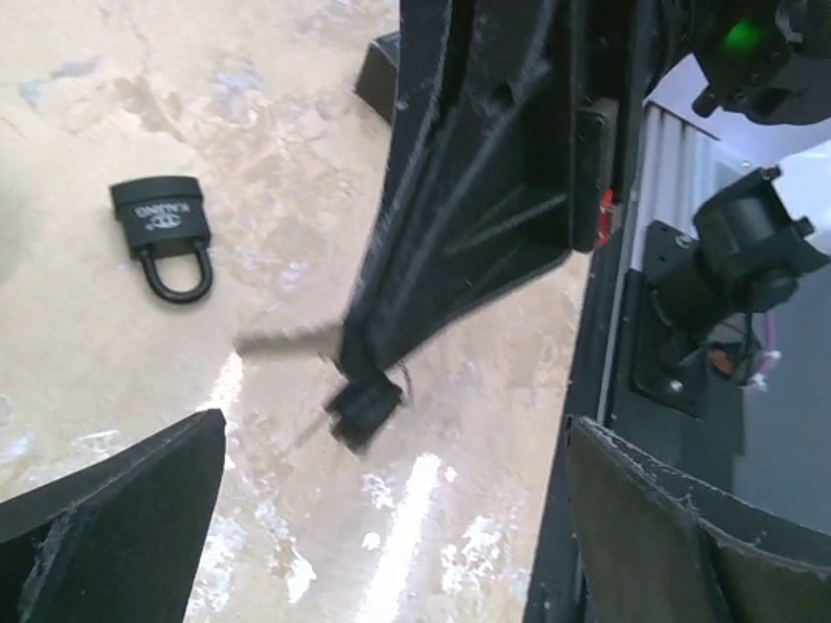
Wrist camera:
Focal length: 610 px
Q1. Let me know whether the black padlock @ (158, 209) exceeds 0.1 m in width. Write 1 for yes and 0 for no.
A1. 0

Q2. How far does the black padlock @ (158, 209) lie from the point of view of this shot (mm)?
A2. 391 mm.

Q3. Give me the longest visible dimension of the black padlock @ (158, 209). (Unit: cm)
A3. 9 cm.

